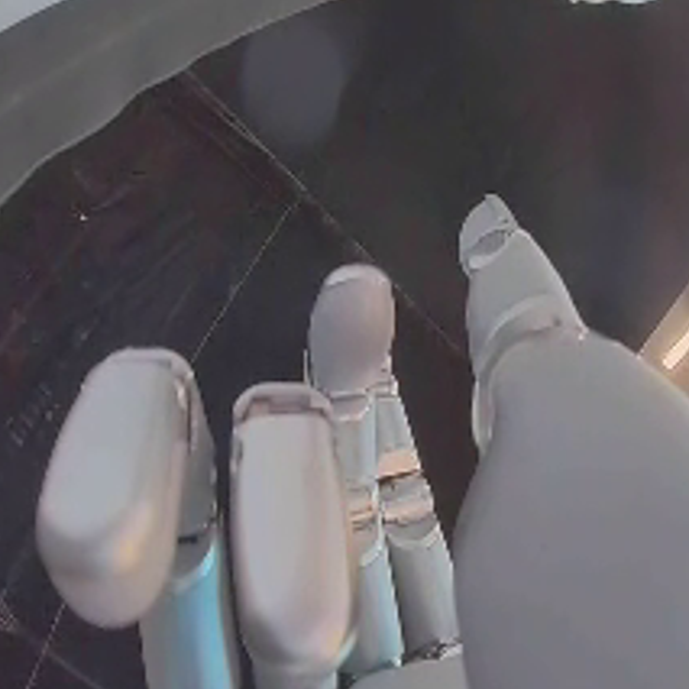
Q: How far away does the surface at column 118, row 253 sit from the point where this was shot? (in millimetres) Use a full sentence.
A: Looking through the camera, the surface at column 118, row 253 is about 741 mm away.
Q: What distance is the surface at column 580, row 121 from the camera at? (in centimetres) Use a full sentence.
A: The surface at column 580, row 121 sits 96.8 cm from the camera.
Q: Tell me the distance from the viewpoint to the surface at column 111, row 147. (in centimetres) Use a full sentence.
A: The estimated depth of the surface at column 111, row 147 from the camera is 75.5 cm.
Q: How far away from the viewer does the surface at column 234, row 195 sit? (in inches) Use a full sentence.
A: From where the picture was taken, the surface at column 234, row 195 is about 34.1 in away.
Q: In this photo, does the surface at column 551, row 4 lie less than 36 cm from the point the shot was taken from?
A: no
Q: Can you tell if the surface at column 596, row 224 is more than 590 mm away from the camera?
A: yes
